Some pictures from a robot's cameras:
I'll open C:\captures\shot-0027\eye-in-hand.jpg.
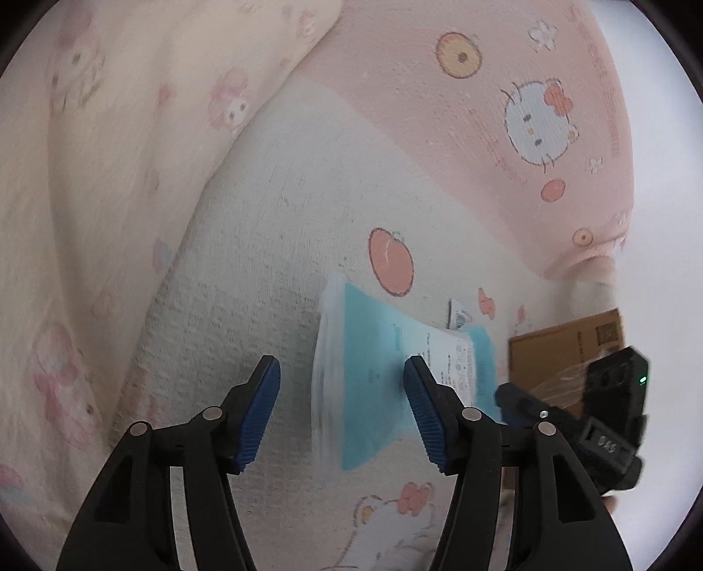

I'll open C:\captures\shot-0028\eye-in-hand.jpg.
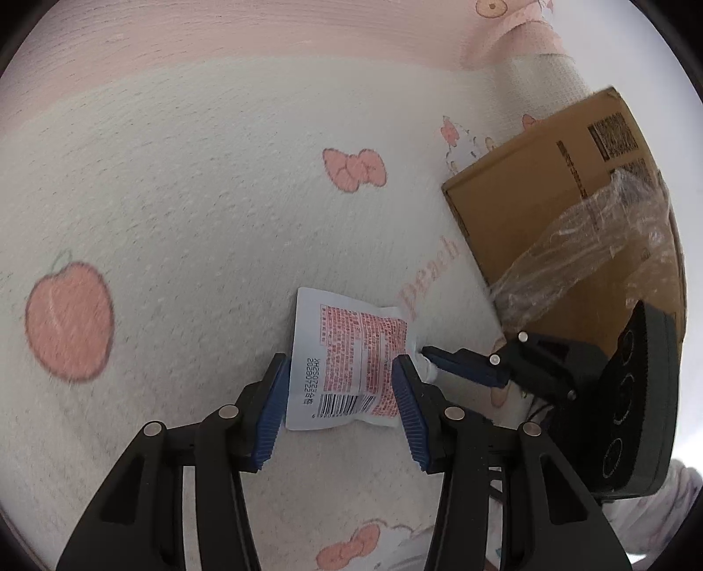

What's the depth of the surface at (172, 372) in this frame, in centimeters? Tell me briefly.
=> It's roughly 9.0 cm from the lens.
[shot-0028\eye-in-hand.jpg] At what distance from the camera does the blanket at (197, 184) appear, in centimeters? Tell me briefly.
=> The blanket at (197, 184) sits about 10.9 cm away.
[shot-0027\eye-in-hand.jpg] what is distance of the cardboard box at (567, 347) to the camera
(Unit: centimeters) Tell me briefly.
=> Maybe 27.6 cm.
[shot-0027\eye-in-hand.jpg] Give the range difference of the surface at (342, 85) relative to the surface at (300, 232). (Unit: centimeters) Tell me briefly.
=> My estimate is 6.2 cm.
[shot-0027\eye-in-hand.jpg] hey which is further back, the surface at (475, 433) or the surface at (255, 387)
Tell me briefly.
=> Looks like the surface at (255, 387).
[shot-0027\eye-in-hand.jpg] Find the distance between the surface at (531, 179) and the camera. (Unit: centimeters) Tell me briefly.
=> 38.1 cm, roughly.
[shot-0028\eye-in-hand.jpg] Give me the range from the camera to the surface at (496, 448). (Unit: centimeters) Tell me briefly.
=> Roughly 6.3 cm.
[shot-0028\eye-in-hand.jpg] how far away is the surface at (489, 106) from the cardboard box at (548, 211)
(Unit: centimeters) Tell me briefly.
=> Around 34.7 cm.
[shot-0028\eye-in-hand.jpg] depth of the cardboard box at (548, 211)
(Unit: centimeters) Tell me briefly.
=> About 15.0 cm.
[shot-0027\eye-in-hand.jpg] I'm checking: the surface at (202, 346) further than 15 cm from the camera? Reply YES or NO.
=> NO
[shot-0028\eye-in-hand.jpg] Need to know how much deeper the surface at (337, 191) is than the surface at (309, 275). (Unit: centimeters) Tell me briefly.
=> Looks like 2.2 cm.
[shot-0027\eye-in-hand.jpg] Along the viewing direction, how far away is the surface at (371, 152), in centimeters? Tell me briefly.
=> Around 24.0 cm.
